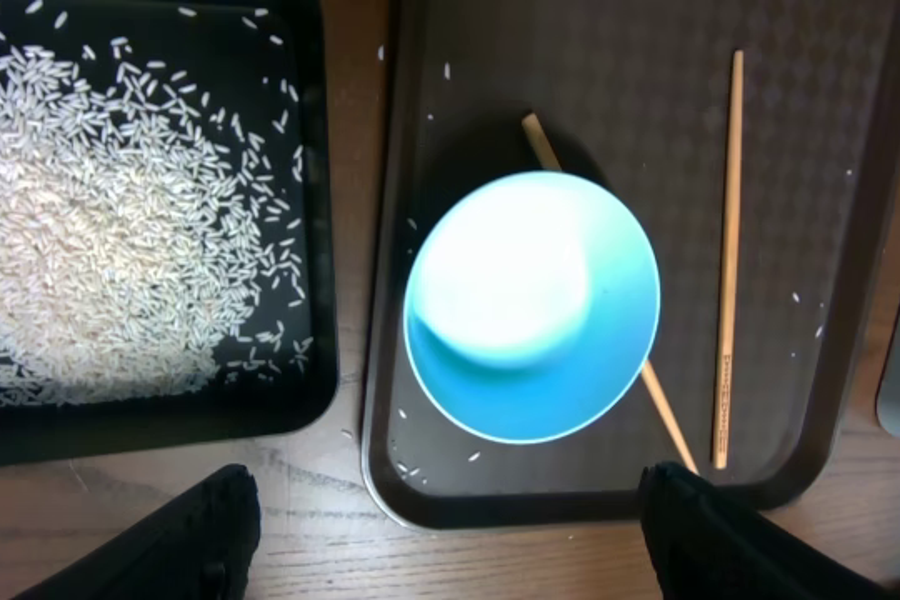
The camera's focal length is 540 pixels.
Input: What left-right shift would put the TCP in line with the black tray at pixel (614, 67), in cm? Round it.
Output: 9 right
Input: I need the approach-axis distance from the fingertips to the black tray at pixel (614, 67). Use cm. Round it.
Output: 23
Input: Report the black tray at pixel (614, 67)'s offset above or below the gripper's aim line in the end effector's frame. Use cm. Round it.
Output: 6 up
